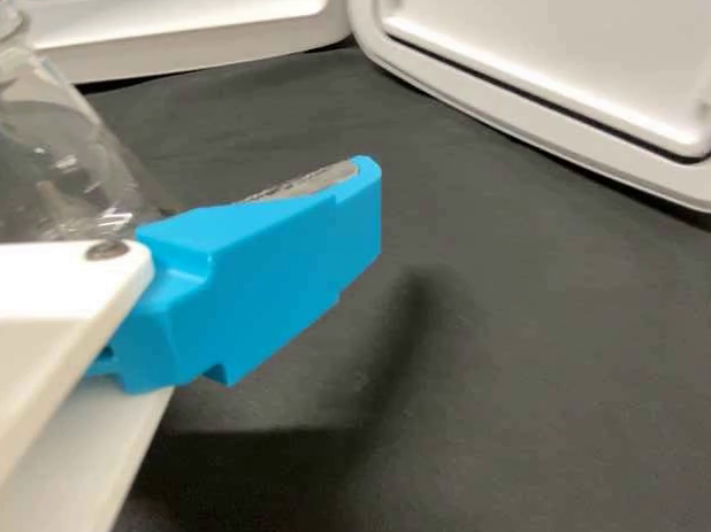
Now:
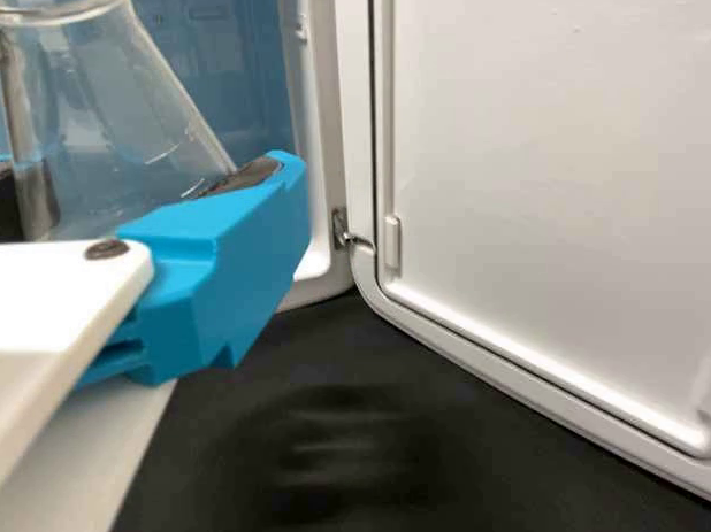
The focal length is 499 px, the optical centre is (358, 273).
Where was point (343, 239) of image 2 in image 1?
out of view
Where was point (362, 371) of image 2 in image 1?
[355, 112]
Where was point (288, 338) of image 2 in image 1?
[279, 83]
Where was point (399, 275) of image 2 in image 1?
[401, 4]
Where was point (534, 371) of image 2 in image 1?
[533, 94]
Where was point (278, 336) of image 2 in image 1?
[270, 81]
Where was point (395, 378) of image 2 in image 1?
[388, 119]
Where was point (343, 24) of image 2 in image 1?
out of view
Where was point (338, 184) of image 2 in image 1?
out of view
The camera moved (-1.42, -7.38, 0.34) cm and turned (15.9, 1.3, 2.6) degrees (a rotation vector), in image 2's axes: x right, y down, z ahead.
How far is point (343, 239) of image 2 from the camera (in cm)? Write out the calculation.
In image 1: out of view, so can't triangulate
Depth ~ 34.8 cm
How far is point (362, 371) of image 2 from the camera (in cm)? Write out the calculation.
In image 1: (355, 112)
Lens distortion: small
With the camera's turn undone = (355, 112) rotated by (-15.9, -1.3, -2.6) degrees = (340, 256)
Disparity in y = 256 - 371 = -115 px
Pixels from centre = 256 - 273 = -17 px
Depth = (focal length * move down - pixels from centre * move ahead) / disparity = (499 * (-7.38) - (-17) * 0.34) / (-115) = (-3682.62 - (-5.78)) / (-115) = -3676.84 / (-115) = 32.0 cm
